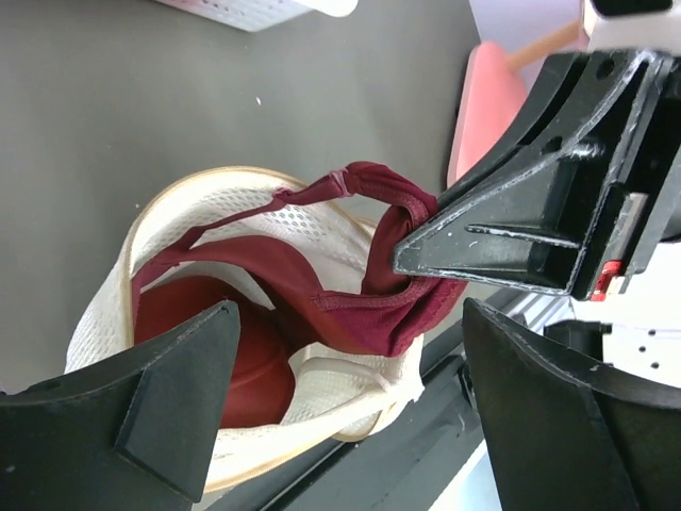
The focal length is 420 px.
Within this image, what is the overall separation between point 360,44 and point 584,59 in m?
0.38

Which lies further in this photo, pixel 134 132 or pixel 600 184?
pixel 134 132

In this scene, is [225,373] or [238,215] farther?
[238,215]

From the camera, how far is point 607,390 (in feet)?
0.23

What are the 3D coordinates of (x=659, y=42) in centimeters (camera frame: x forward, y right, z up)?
(17.9, 13.7, 9.3)

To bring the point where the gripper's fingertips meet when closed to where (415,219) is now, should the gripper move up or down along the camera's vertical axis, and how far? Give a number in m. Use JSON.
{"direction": "up", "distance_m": 0.035}

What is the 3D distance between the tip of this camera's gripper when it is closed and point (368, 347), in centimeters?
8.1

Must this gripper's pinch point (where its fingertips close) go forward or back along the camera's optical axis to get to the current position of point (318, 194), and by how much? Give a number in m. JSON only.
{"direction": "forward", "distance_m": 0.044}

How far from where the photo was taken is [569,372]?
8.2 cm

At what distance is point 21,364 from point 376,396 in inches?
8.30

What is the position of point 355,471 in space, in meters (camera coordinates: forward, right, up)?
(0.396, 0.010, -0.206)

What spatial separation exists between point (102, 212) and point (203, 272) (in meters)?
0.08

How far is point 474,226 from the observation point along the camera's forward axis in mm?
177

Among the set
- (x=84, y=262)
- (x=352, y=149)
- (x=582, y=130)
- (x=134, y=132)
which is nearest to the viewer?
(x=582, y=130)

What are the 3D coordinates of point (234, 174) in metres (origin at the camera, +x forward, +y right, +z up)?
(0.200, -0.054, 0.040)

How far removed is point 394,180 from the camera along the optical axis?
18.0 centimetres

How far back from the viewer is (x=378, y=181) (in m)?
0.18

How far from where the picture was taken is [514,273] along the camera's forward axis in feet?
0.63

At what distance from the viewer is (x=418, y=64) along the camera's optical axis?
0.58 meters

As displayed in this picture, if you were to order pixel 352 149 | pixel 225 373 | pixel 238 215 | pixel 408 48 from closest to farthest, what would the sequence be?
1. pixel 225 373
2. pixel 238 215
3. pixel 352 149
4. pixel 408 48

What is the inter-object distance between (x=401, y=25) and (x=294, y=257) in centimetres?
47.2

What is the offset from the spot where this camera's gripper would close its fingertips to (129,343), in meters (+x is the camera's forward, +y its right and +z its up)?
(0.011, -0.085, -0.015)

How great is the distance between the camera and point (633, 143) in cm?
15.9

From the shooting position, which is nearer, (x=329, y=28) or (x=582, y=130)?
(x=582, y=130)

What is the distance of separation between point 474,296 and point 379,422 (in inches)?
14.26

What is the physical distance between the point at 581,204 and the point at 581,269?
0.03 metres

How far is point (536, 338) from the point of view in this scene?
0.10 metres
